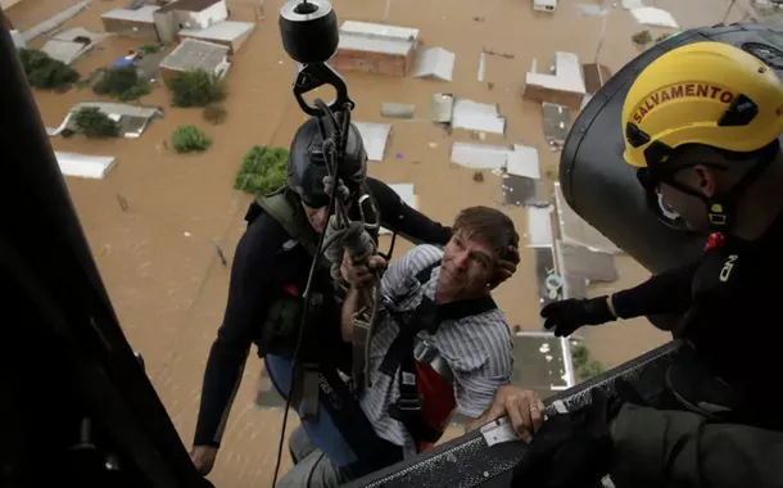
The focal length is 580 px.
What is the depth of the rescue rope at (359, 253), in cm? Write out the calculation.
Edges: (347, 152), (354, 390)
Real size ~ 36.7 cm
Size in the image = sqrt((354 - 347)**2 + (390 - 152)**2) = 238 px
Depth = focal length * real size / size in the image = 580 * 36.7 / 238 = 89.4 cm
